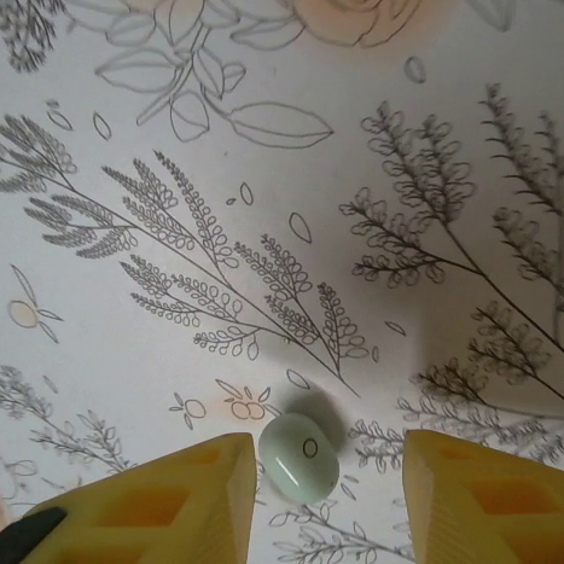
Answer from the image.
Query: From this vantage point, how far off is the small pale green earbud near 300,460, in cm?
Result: 10.4
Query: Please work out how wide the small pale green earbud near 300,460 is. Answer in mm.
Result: 16
